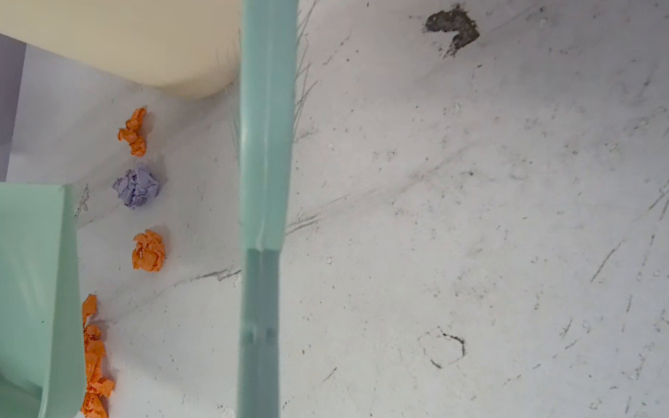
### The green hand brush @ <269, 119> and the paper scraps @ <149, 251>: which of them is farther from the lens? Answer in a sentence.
Comparing the paper scraps @ <149, 251> and the green hand brush @ <269, 119>, the more distant object is the paper scraps.

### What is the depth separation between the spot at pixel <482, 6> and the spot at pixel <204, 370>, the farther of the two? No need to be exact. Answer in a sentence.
Behind the spot at pixel <482, 6>, at a greater camera distance, sits the spot at pixel <204, 370>, by 6 cm.

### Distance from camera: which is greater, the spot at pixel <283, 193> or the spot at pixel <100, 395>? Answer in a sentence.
Of the spot at pixel <283, 193> and the spot at pixel <100, 395>, the one sitting further away is the spot at pixel <100, 395>.

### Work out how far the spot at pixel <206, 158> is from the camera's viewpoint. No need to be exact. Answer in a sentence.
Measured from the camera, the spot at pixel <206, 158> is 38 cm away.

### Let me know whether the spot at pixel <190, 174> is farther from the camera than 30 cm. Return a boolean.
True

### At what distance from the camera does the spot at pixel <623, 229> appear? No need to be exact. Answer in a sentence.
The range from the camera to the spot at pixel <623, 229> is 25 cm.

